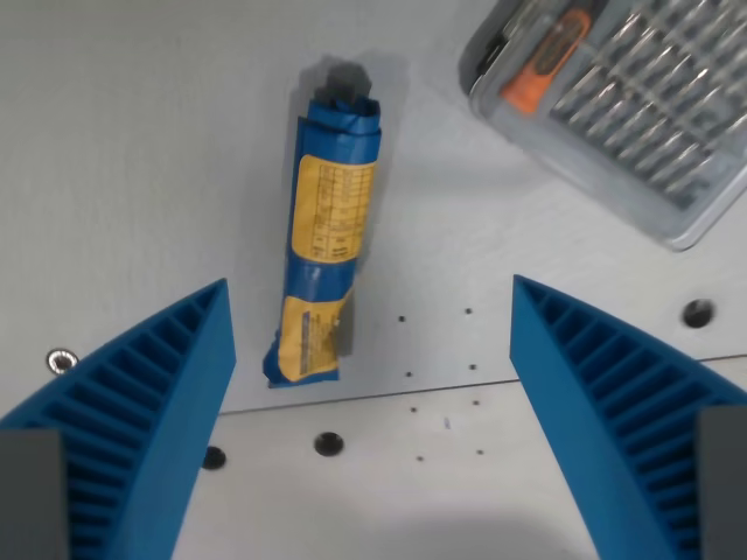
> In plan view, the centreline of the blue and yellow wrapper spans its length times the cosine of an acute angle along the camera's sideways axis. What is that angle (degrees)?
80 deg
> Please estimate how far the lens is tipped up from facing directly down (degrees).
27 deg
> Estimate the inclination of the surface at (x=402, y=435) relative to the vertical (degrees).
90 deg
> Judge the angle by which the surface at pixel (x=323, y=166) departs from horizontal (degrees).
21 deg
